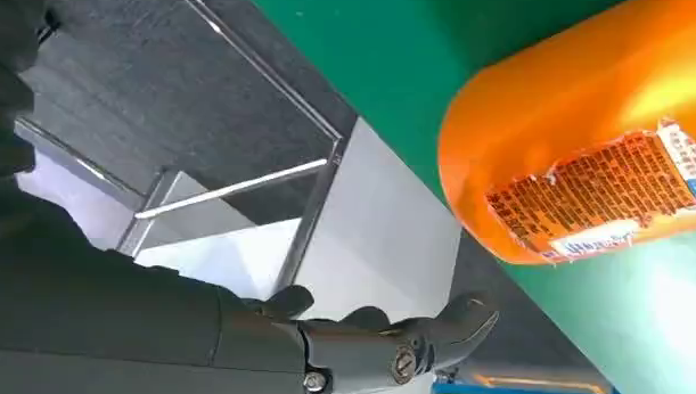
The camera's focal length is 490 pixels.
**Question:** the depth at the bottle @ (672, 121)?
**Answer:** 5.3 in

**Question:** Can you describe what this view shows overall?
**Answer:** A dark robotic hand reaches in from the left and bottom, near a green surface with an orange container on it. The container has a torn, worn label. Beyond the surface there is a dark grey floor, a metal frame and some white panels.

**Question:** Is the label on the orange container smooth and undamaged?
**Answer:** No, it is torn and worn.

**Question:** Checking: how far is the bottle @ (672, 121) from pixel (651, 47)?
**Answer:** 0.9 in

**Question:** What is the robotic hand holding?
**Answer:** Nothing, it appears empty.

